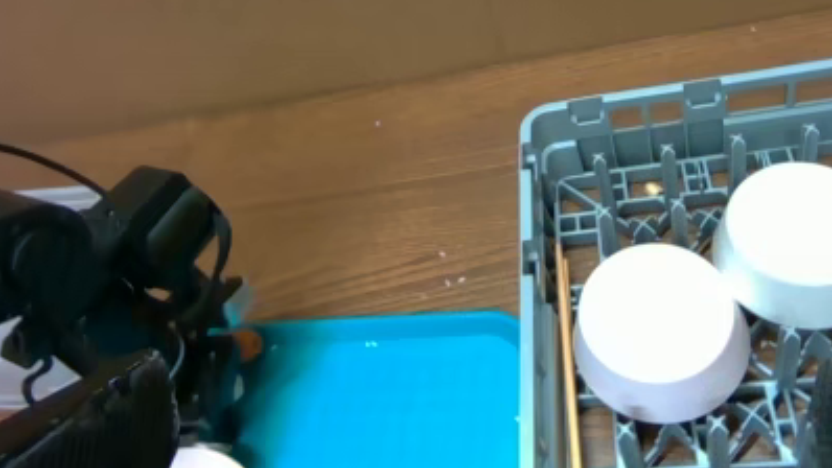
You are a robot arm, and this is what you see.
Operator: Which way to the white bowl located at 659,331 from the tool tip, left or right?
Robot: Right
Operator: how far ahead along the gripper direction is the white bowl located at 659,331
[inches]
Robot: ~10.4 inches
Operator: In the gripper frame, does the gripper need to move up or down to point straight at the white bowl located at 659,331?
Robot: Down
